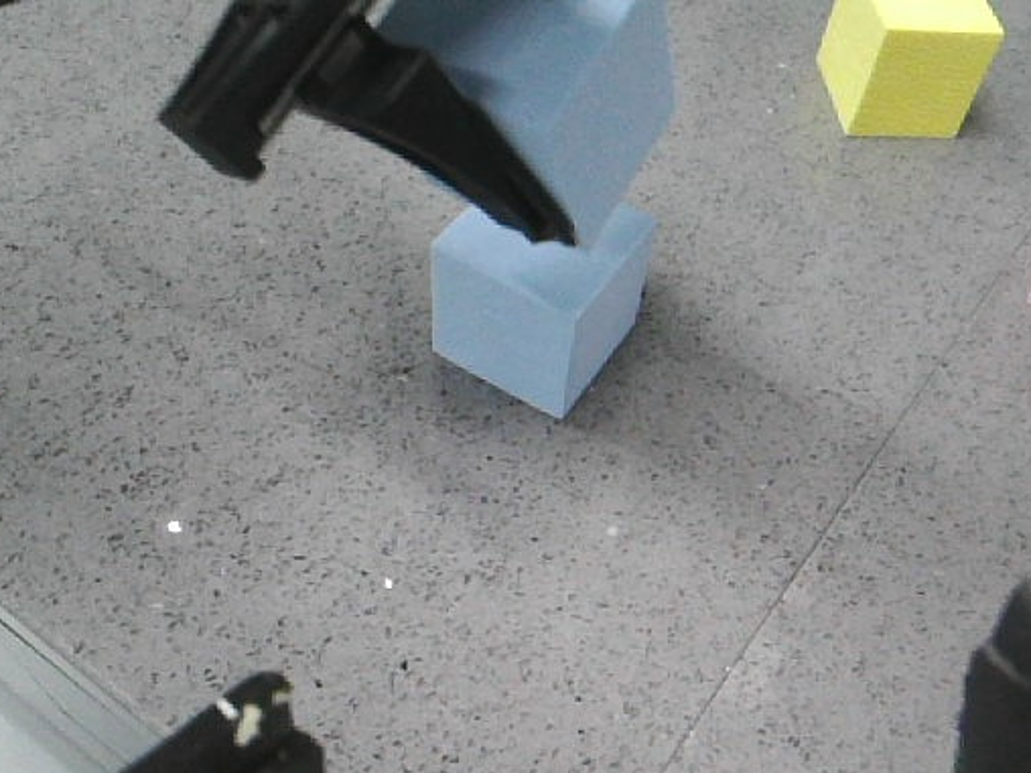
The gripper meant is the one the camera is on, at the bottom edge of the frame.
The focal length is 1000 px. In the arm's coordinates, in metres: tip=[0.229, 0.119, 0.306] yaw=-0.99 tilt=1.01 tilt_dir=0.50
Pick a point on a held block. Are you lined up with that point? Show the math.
Held block: at (559, 82)
Going straight down, the gripper lands: below the picture
Offset right in the picture: about -0.013 m
Offset up in the picture: about 0.194 m
Picture right, in the arm's axes = (cos(yaw), sin(yaw)) = (cos(-0.99), sin(-0.99)) = (0.549, -0.836)
Picture up, in the arm's axes = (-sin(yaw), cos(yaw)) = (0.836, 0.549)
Move = offset right * picture right + offset up * picture up = -0.013 * (0.549, -0.836) + 0.194 * (0.836, 0.549) = (0.155, 0.117) m
Target = tip + move = (0.229, 0.119) + (0.155, 0.117) = (0.384, 0.236) m
Length of the move = sqrt(0.155^2 + 0.117^2) = 0.194 m
Lined up (within 0.02 m)? 0.194 >= 0.02, so no
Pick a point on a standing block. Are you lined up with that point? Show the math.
Standing block: at (538, 305)
Going straight down, the gripper lands: below the picture
Offset right in the picture: about -0.013 m
Offset up in the picture: about 0.204 m
Picture right, in the arm's axes = (cos(yaw), sin(yaw)) = (cos(-0.99), sin(-0.99)) = (0.549, -0.836)
Picture up, in the arm's axes = (-sin(yaw), cos(yaw)) = (0.836, 0.549)
Move = offset right * picture right + offset up * picture up = -0.013 * (0.549, -0.836) + 0.204 * (0.836, 0.549) = (0.163, 0.123) m
Target = tip + move = (0.229, 0.119) + (0.163, 0.123) = (0.392, 0.242) m
Length of the move = sqrt(0.163^2 + 0.123^2) = 0.204 m
Lined up (within 0.02 m)? 0.204 >= 0.02, so no
